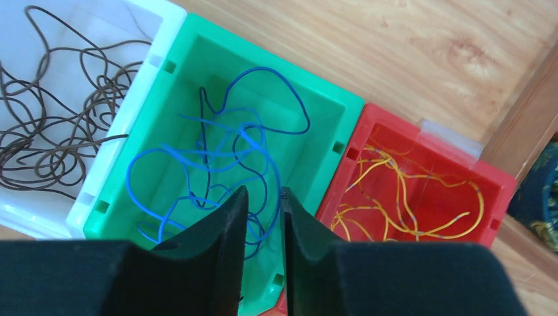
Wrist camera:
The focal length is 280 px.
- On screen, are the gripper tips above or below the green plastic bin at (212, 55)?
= below
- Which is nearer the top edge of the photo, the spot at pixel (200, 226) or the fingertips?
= the fingertips
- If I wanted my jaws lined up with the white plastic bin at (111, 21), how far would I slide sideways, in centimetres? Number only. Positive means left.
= 12.9
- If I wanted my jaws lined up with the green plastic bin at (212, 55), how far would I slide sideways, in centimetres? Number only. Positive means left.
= 3.5
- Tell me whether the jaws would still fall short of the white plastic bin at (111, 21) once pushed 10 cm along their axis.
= yes
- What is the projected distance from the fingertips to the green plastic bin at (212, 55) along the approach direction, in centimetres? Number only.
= 8.3
